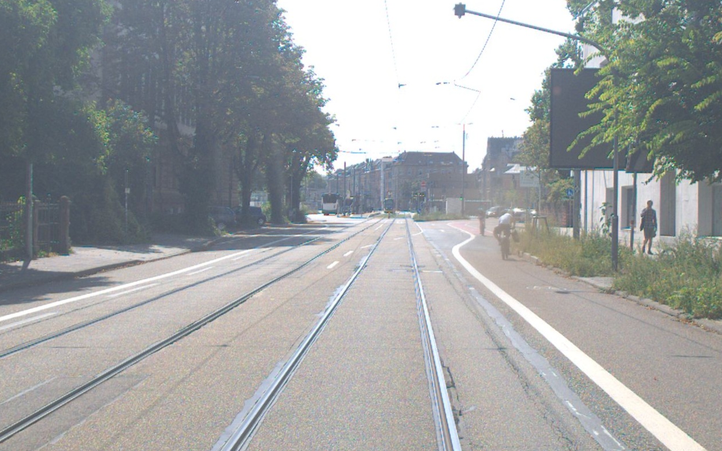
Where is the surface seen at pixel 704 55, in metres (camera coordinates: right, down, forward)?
(7.32, -3.45, 19.53)

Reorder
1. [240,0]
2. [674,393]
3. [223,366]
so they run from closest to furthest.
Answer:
[674,393] → [223,366] → [240,0]

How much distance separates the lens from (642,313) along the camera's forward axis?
1411 centimetres

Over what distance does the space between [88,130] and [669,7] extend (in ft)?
49.9

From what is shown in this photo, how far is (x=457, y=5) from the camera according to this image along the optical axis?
23.0 m

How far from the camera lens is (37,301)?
1634cm

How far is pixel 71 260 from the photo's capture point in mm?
26594

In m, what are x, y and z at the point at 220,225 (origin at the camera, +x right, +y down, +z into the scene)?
(-8.46, 0.01, 56.71)

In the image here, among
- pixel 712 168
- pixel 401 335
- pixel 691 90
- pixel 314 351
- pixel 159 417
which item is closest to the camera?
pixel 159 417

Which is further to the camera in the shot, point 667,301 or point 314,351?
point 667,301

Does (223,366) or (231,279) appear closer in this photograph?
(223,366)

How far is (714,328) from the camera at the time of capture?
41.7 ft

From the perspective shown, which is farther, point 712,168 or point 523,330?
point 712,168

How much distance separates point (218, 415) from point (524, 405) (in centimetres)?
240

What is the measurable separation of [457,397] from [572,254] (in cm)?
1698

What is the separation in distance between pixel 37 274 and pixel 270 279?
6.12 m

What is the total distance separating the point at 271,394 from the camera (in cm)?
795

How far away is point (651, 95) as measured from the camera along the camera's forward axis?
2198 centimetres

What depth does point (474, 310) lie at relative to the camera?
1430 centimetres

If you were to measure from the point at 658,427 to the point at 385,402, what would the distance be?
212cm

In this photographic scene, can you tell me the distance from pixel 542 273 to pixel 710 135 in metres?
5.41

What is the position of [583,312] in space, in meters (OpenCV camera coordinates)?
(3.43, 1.28, 14.35)

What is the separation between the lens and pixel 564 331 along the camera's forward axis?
11.9 metres
